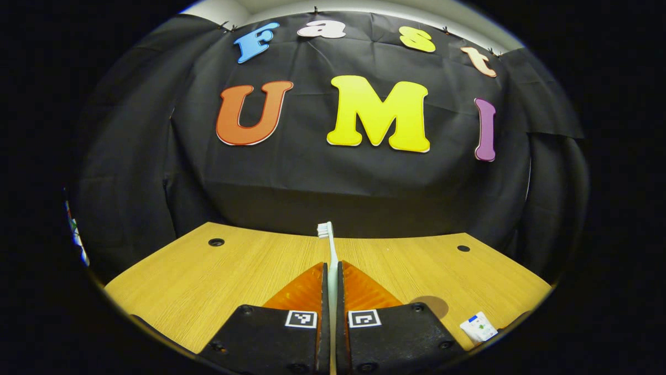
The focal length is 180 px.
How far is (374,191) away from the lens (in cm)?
51.4

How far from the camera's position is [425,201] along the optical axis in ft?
1.739

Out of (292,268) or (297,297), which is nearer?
(297,297)

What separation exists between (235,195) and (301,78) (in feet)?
1.638

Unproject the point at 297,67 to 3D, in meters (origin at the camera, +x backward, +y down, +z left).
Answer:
(-0.491, -0.494, 0.129)

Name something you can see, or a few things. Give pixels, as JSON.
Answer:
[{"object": "toothbrush", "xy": [330, 247]}]

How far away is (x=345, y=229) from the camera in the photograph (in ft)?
1.750

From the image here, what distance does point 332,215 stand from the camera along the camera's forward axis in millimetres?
523

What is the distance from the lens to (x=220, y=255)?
346 mm

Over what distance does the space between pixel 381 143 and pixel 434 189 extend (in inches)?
9.80

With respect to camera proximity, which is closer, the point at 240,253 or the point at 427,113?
the point at 240,253

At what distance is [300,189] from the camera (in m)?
0.505

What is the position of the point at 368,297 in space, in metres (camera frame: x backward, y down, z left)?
(-0.085, 0.074, -0.021)

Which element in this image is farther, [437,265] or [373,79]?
[373,79]

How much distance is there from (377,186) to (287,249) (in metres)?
0.327

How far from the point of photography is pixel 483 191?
528mm

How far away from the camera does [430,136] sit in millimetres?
504

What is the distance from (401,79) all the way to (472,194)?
55.8 centimetres
